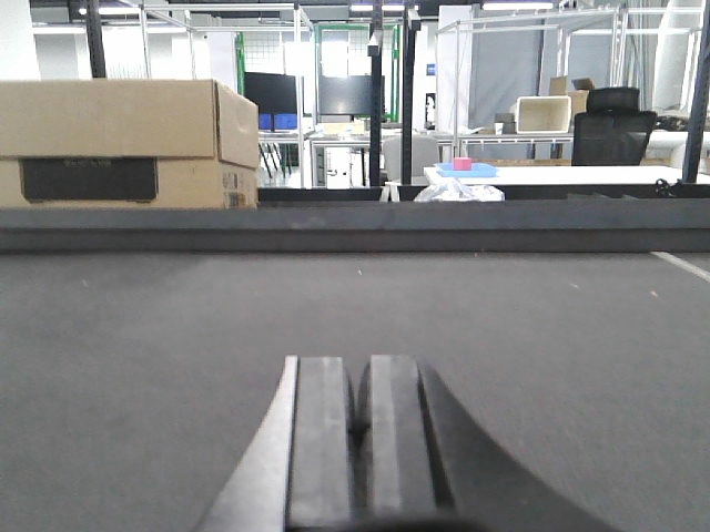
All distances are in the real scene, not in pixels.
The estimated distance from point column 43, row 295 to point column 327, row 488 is 79 cm.
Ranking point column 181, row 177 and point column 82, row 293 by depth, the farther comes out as point column 181, row 177.
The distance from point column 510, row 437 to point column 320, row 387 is 36 cm.
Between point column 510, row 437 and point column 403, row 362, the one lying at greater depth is point column 510, row 437.
